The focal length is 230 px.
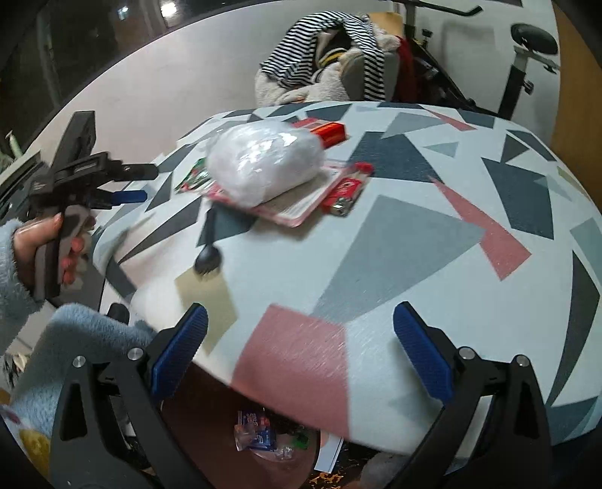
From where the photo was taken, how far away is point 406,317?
9.8cm

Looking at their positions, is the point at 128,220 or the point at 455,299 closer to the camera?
the point at 455,299

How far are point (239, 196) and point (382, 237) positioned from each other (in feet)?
0.41

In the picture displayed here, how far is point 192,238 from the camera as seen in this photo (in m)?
0.23

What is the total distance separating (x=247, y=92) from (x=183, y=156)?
0.80m

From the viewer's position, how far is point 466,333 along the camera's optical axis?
0.357 ft

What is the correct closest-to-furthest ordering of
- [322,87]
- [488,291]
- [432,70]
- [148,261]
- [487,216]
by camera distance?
1. [488,291]
2. [487,216]
3. [148,261]
4. [322,87]
5. [432,70]

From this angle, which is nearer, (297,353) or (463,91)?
(297,353)

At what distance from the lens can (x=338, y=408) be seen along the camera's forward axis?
4.10 inches

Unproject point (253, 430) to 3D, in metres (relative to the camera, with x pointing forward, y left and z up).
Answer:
(0.364, 0.103, -0.408)

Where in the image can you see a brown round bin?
(225, 443)

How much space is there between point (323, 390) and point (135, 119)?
4.346ft

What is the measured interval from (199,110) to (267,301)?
3.887 feet

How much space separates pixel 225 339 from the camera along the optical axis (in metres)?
0.15

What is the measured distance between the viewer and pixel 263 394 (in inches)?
4.75

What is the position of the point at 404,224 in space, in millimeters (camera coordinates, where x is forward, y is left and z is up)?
(182, -87, 14)

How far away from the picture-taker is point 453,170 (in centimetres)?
22.0

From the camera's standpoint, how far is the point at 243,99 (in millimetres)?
1019
